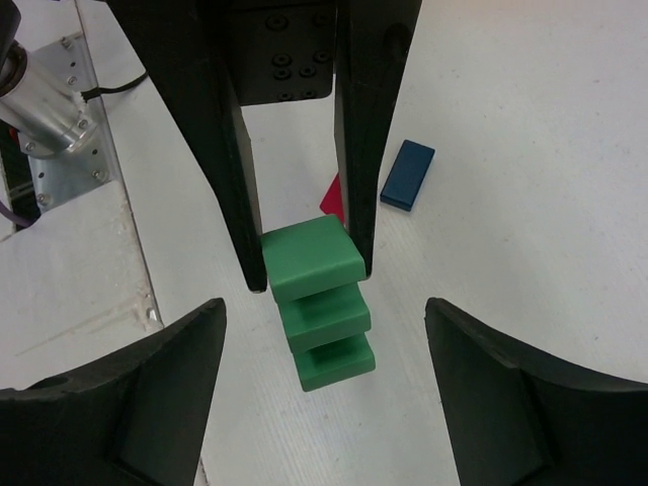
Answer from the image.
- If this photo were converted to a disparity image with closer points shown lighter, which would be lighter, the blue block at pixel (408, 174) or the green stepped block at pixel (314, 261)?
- the green stepped block
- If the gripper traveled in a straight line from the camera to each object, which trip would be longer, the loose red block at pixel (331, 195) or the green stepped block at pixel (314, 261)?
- the loose red block
